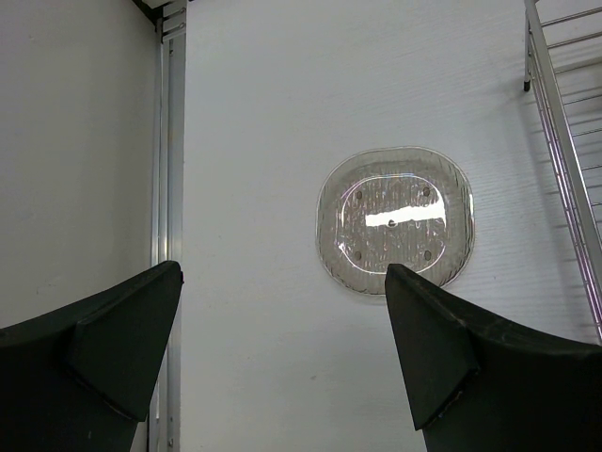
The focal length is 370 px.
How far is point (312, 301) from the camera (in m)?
0.372
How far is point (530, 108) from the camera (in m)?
0.340
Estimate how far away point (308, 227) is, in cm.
39.2
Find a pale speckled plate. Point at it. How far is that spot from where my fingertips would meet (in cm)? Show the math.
Where the fingertips would meet: pixel (280, 271), depth ~ 14.9 cm
Pale speckled plate: pixel (396, 204), depth ~ 36.0 cm
Forward = object depth - fingertip depth = 36.0 - 14.9 = 21.1 cm
Right of the fingertips ~ 10.5 cm
Down from the fingertips ~ -4.1 cm
Straight-line distance = sqrt(forward**2 + right**2 + down**2) = sqrt(21.1**2 + 10.5**2 + (-4.1)**2) = 23.9 cm
